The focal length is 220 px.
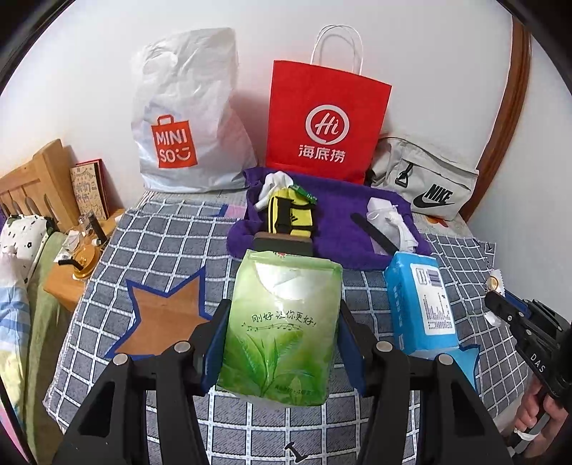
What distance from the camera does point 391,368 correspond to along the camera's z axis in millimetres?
62

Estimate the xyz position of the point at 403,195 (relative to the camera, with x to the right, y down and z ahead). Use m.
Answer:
(0.291, -0.129, 0.462)

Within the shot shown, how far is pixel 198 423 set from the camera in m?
0.174

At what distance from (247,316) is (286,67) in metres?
0.401

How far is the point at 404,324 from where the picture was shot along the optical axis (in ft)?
0.818

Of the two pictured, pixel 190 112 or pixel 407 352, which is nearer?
pixel 407 352

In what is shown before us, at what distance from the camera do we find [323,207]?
43.6 centimetres

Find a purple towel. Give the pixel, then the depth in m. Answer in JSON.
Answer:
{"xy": [343, 233], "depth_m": 0.395}

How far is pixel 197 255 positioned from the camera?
1.076 ft

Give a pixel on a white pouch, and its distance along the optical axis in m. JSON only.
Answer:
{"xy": [386, 218], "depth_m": 0.386}

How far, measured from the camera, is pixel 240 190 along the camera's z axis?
0.451m

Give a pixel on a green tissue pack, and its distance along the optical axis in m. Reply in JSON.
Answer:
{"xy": [282, 322], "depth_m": 0.095}

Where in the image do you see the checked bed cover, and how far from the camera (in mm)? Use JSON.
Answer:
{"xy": [150, 229], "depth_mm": 342}

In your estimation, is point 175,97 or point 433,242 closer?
point 175,97

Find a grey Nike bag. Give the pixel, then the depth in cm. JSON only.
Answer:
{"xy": [425, 179], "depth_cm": 42.3}

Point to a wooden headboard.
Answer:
[36,179]

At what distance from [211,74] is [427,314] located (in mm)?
463

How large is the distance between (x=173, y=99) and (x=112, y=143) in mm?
417

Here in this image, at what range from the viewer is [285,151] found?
1.391 feet

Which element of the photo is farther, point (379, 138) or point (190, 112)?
point (379, 138)

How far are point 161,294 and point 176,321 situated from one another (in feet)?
0.159

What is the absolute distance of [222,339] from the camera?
0.294ft

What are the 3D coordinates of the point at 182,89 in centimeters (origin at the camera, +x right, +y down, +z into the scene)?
(-15.5, -24.5, 24.7)
